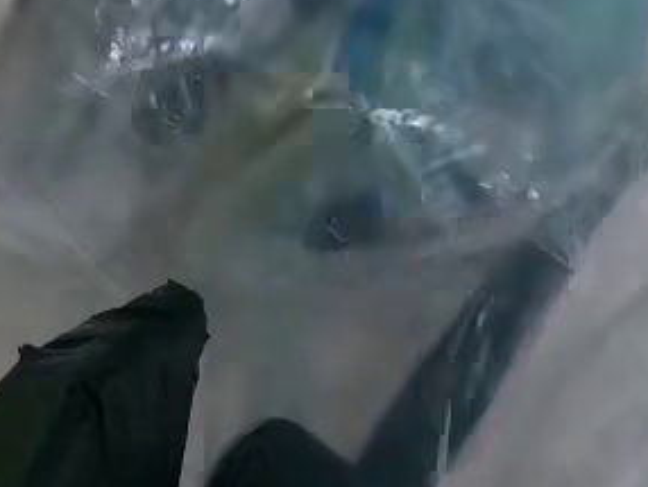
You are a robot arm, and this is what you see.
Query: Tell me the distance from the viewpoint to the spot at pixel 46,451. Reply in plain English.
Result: Measured from the camera, the spot at pixel 46,451 is 2.6 inches away.
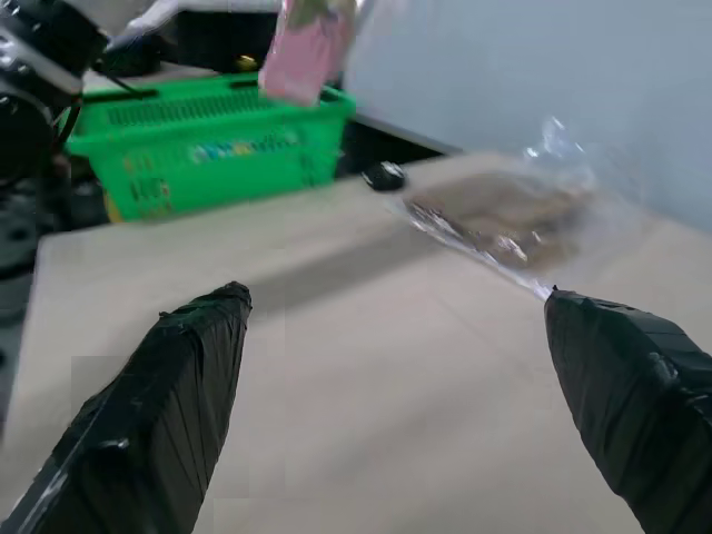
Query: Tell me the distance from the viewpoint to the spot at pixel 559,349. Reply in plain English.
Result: Measured from the camera, the spot at pixel 559,349 is 3.7 inches away.
